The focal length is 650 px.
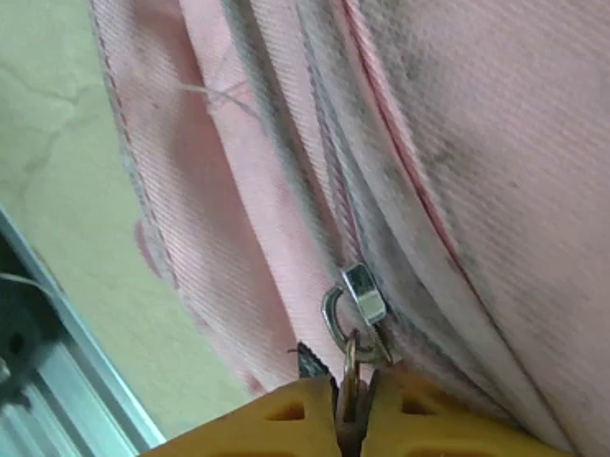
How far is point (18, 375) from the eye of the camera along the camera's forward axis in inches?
11.17

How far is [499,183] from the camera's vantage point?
6.7cm

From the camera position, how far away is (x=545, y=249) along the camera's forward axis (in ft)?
0.220

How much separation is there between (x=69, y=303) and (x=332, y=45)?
23.0 centimetres

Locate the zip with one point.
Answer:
(323, 115)

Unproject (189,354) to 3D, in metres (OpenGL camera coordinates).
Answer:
(-0.041, -0.045, -0.240)

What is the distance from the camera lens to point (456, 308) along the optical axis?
72 millimetres

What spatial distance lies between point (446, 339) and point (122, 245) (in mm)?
193

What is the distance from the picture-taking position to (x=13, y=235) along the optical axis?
0.283 metres

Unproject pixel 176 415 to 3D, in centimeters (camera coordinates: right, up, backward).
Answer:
(-4.7, -6.8, -24.9)

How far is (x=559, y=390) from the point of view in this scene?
0.070m

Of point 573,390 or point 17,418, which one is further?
point 17,418

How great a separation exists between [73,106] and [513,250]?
22.0cm

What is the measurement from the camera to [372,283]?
7.9 cm

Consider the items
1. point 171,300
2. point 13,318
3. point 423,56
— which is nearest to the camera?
point 423,56

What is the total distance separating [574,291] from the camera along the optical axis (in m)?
0.067

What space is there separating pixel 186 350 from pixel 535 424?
183mm

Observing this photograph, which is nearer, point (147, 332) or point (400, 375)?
point (400, 375)
